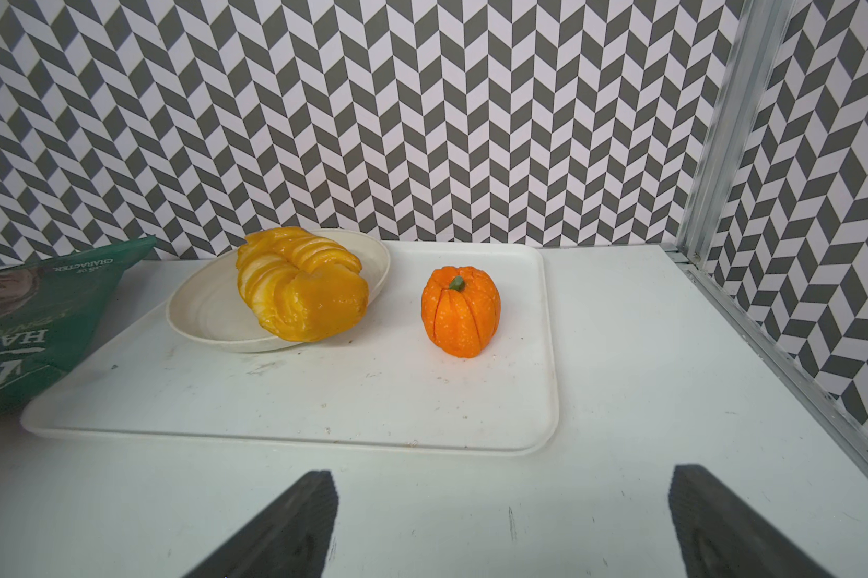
Prompt: Give the pixel coordinates of the flat white tray.
Response: (x=333, y=386)

Prompt: I need the approach-axis distance from the fingertips to the metal rail at (x=801, y=381). Round it. Say it as you would aloud.
Response: Nineteen centimetres

